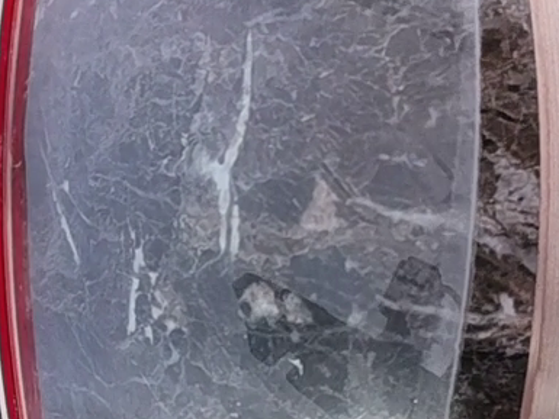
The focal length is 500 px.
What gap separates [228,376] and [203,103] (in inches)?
3.55

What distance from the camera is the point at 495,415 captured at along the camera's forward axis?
0.318 feet

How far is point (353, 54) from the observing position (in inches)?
4.86

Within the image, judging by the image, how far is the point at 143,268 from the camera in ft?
0.615

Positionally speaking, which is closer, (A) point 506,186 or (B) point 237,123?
(A) point 506,186

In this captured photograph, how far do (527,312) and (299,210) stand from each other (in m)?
0.066

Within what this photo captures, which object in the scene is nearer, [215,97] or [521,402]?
[521,402]

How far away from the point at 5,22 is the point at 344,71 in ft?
0.846

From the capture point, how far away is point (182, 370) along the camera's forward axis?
0.564 ft

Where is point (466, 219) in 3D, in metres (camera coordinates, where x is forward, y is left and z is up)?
(0.104, -0.041, -0.002)

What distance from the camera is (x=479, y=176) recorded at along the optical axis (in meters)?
0.102

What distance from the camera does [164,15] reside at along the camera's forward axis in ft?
0.590

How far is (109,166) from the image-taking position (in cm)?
20.6

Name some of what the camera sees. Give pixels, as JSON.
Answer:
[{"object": "clear pane", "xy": [247, 123]}]

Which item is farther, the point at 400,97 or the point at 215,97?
the point at 215,97

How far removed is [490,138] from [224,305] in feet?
0.314

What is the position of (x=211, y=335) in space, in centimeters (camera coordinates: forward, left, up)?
(16.0, 2.3, -4.2)

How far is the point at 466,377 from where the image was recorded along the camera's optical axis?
0.335 ft
